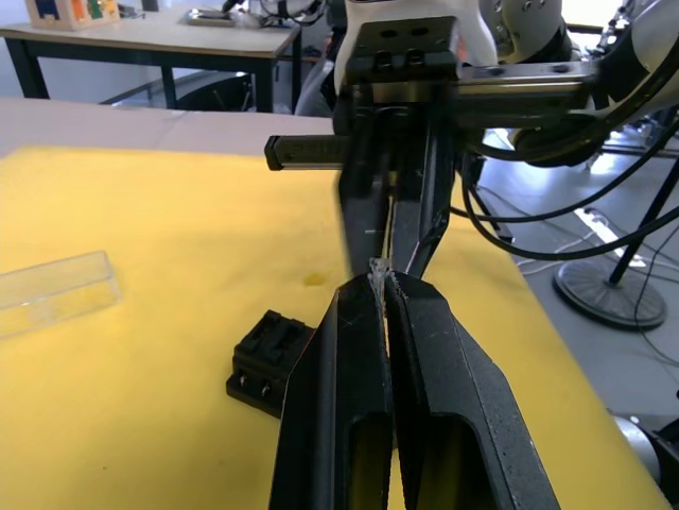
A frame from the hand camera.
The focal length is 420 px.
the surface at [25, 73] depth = 1169 millimeters
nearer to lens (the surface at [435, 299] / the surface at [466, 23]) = the surface at [435, 299]
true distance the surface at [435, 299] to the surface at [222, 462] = 163 millimeters
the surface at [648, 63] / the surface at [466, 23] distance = 180 millimeters
